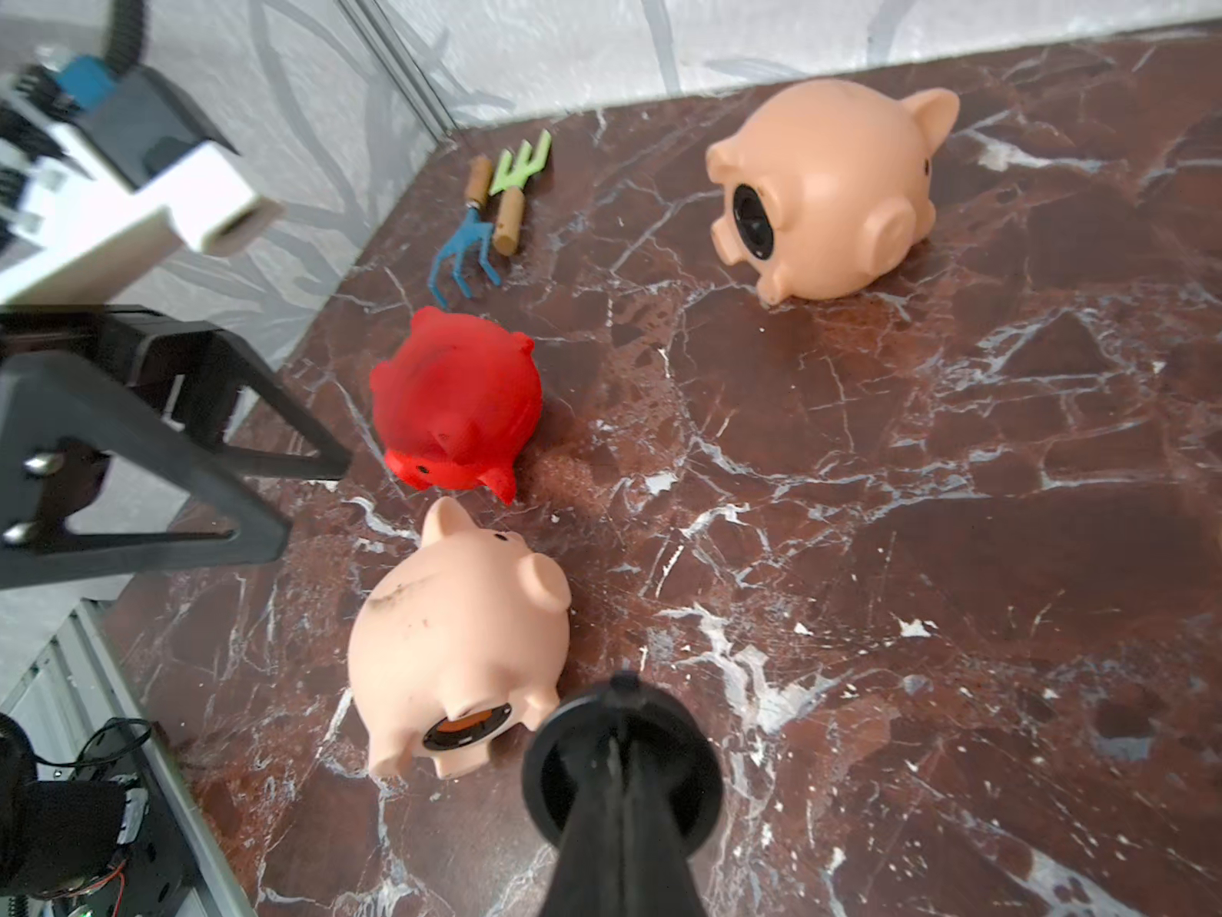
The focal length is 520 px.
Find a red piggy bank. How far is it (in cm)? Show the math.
Pixel: (456, 392)
Endpoints: (370, 385), (537, 424)
Span in pixels = √((537 - 370)² + (424 - 385)²) = 171 px
Physical span ≈ 11.3 cm
Distance = focal length · physical span / span in pixels = 520 · 11.3 / 171 = 34.4 cm
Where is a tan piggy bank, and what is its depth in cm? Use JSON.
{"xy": [456, 651], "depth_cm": 23.6}
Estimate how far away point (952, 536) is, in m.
0.254
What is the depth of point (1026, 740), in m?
0.211
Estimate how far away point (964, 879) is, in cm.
20.2
